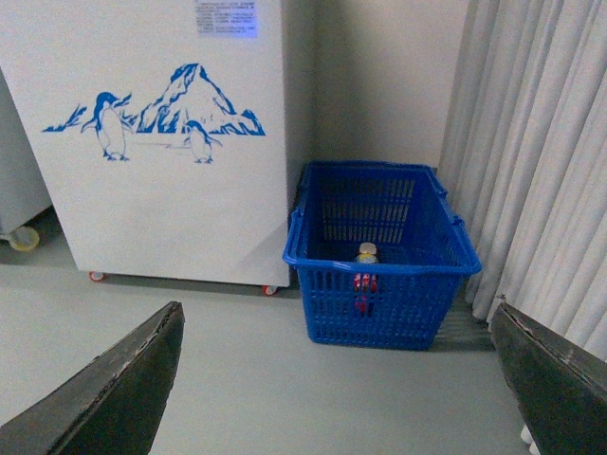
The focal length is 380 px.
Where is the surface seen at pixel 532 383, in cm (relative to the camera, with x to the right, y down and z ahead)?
(5.3, 3.5, 8.6)

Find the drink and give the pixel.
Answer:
[366,254]

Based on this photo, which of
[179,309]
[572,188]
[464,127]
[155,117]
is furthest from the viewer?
[464,127]

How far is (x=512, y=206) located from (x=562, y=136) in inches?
7.20

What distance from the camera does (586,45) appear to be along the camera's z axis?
1.602ft

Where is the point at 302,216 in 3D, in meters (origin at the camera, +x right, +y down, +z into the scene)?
(-0.004, -0.032, 0.776)

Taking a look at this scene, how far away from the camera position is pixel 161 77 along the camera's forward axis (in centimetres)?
65.7

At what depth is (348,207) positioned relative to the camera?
1056 millimetres

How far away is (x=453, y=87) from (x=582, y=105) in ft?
1.885

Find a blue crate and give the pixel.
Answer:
(379, 270)

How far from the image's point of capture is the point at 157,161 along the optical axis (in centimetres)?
74.0

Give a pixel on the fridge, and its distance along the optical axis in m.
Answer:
(152, 123), 0.702 m

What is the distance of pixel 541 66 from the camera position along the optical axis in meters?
0.591

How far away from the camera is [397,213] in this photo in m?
1.051

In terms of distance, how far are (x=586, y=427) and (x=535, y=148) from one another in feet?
2.138

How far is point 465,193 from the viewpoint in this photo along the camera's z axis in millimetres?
912

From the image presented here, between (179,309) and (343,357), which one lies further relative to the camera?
(343,357)

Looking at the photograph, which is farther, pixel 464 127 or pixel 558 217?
pixel 464 127

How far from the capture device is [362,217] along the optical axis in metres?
1.066

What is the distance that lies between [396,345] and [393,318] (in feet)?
0.259
